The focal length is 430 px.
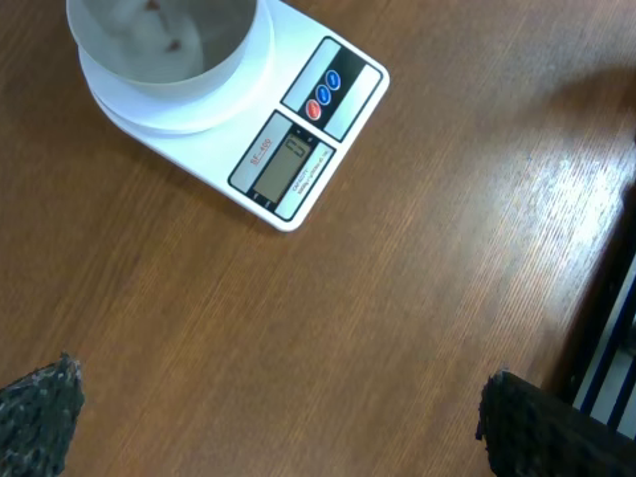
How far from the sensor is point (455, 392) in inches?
12.71

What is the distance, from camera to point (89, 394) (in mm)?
300

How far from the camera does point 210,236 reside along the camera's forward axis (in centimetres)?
32.6

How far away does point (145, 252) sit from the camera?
1.048 feet

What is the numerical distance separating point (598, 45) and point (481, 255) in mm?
213

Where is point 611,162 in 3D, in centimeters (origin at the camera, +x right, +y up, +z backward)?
(23.8, 6.2, -36.4)

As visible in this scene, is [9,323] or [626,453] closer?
[626,453]

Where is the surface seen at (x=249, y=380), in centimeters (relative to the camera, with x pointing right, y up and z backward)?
(-5.0, -10.4, -31.1)

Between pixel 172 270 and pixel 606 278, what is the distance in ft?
1.097

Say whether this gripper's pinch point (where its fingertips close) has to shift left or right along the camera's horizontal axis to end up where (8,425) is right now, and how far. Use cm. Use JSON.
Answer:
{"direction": "left", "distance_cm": 4.4}

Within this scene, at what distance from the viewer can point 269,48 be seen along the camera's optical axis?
321 millimetres

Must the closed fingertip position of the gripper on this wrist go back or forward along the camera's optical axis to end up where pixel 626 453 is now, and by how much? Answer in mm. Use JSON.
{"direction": "back", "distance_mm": 30}

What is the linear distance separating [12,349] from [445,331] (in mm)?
322

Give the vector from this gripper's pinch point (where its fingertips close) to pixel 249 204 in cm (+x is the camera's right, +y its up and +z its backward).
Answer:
(-4.3, 5.9, -21.8)

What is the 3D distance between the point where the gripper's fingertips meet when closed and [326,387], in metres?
0.233

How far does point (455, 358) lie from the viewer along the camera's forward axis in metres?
0.327

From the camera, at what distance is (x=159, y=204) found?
326mm

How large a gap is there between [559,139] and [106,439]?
0.419 meters

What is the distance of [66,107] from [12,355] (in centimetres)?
19.6

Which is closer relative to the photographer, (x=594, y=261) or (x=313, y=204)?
(x=313, y=204)

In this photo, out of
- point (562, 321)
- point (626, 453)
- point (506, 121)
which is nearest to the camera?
point (626, 453)

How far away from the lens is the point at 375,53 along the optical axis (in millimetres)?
361

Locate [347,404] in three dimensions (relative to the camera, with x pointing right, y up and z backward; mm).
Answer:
(21, -121, -315)

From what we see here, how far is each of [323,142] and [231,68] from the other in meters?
0.087

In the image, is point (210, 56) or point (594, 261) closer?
point (210, 56)

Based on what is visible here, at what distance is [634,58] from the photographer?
381 mm

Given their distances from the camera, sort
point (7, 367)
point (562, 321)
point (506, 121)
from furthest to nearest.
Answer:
point (506, 121) → point (562, 321) → point (7, 367)
